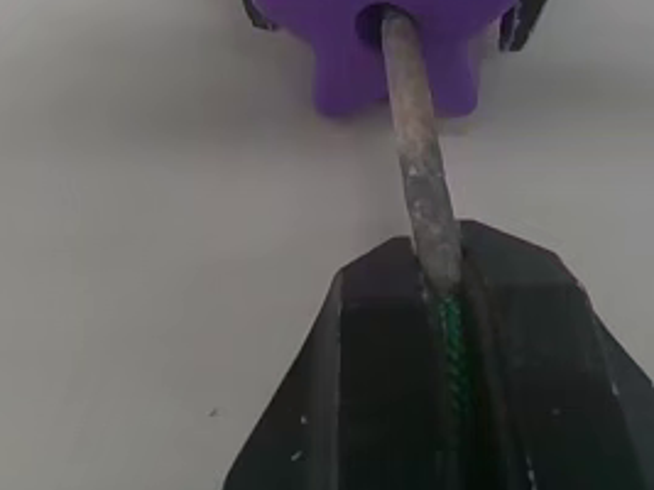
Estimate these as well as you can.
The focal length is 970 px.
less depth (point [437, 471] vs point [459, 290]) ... Point [437, 471]
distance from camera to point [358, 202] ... 11.8 centimetres
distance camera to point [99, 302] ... 11.1 centimetres
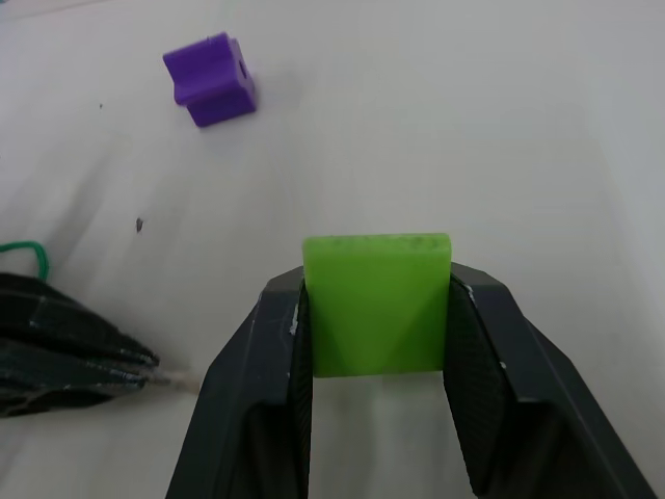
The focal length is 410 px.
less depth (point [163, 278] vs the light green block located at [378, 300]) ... The light green block located at [378, 300]
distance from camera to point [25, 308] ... 9.8 centimetres
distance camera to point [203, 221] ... 15.4 centimetres
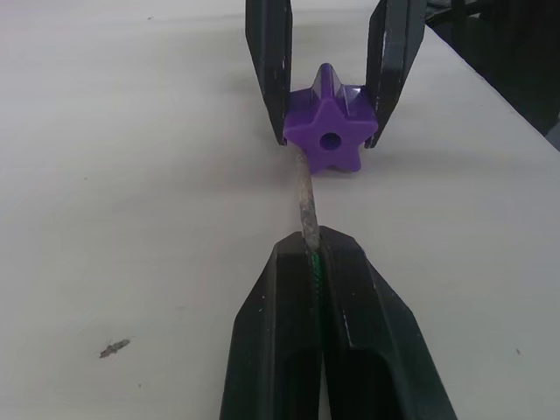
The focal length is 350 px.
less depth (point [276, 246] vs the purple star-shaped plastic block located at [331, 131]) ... Point [276, 246]
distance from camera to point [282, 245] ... 8.3 centimetres
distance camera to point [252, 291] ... 7.2 centimetres
